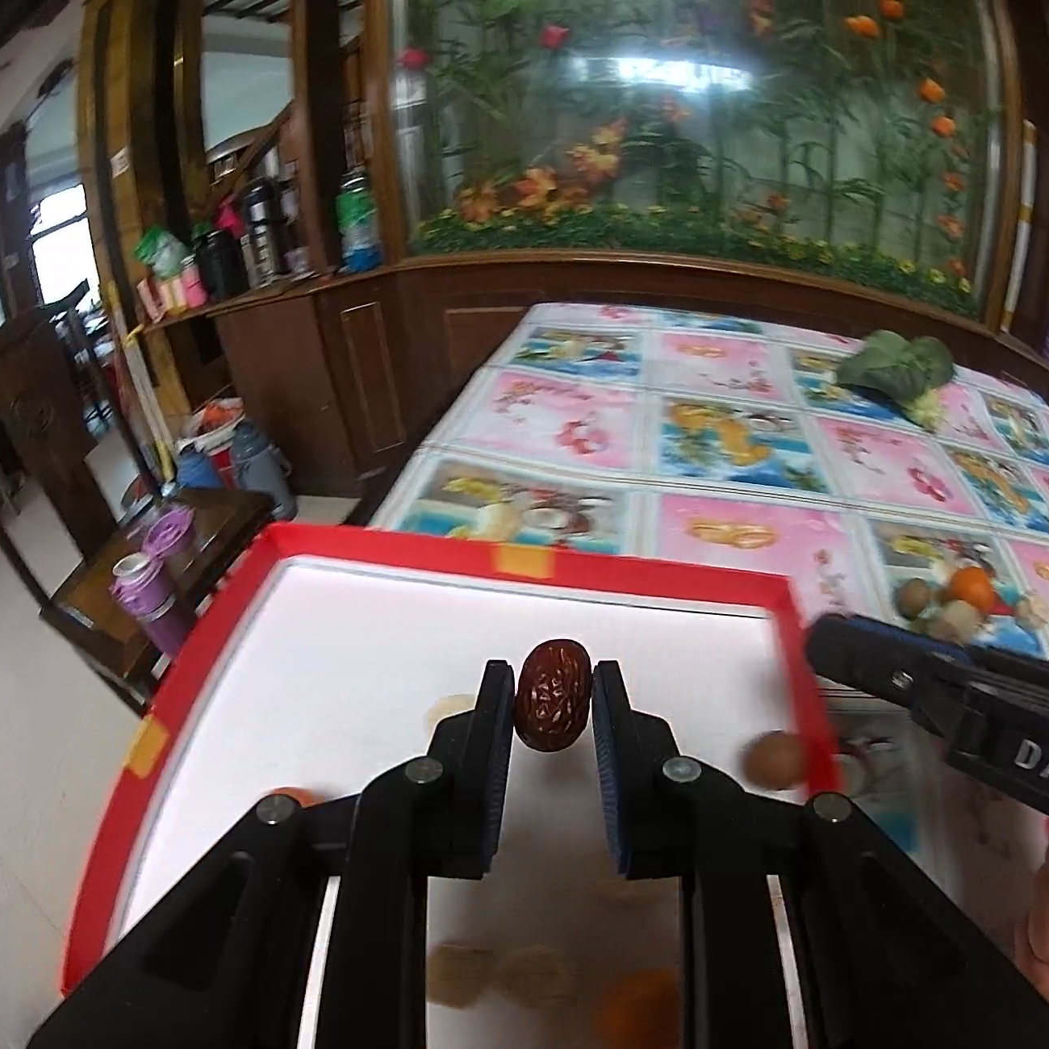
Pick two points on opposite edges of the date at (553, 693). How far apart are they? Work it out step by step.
True span ≈ 2.8 cm
Edges: (546, 751), (561, 639)
Span in the image = √((561 - 546)² + (751 - 639)²) = 113 px
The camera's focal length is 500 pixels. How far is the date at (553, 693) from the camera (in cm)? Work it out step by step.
Distance from the camera = focal length · true span / span in the image = 500 · 2.8 / 113 = 12.4 cm
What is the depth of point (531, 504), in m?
0.301
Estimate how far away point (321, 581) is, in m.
0.238
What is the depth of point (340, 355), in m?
1.273
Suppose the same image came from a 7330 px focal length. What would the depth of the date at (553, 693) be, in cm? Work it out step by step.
Distance from the camera = focal length · true span / span in the image = 7330 · 2.8 / 113 = 181.6 cm
